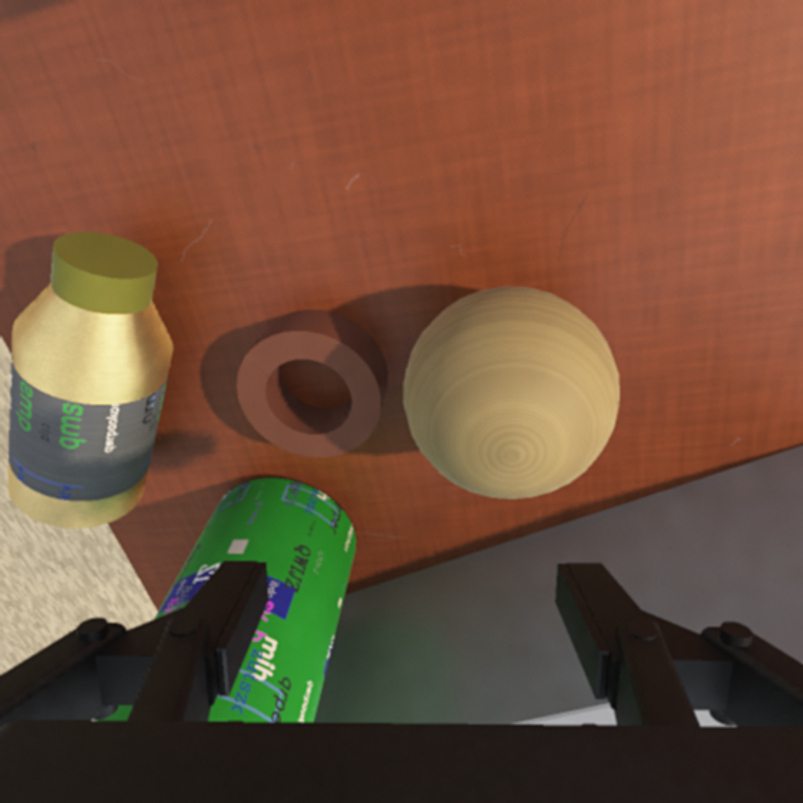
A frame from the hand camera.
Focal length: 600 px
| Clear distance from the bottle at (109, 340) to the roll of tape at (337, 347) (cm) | 2.4 |
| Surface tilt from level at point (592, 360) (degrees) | 63 |
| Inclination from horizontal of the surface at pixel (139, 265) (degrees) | 90 |
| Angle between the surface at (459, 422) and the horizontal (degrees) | 30 |
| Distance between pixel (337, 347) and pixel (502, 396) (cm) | 7.0 |
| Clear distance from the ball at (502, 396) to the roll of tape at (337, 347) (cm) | 1.4 |
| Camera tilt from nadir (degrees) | 32 |
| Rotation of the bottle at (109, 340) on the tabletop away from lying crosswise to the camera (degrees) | 68 |
